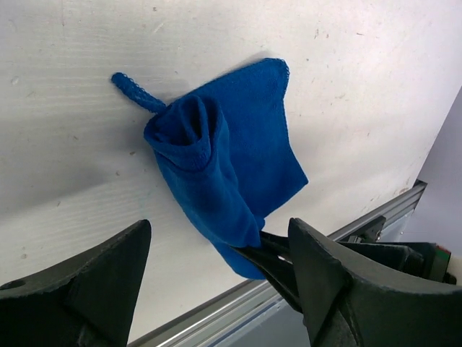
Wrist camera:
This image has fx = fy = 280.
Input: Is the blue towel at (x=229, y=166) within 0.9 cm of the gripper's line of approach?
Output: no
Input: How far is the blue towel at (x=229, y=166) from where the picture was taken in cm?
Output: around 20.5 cm
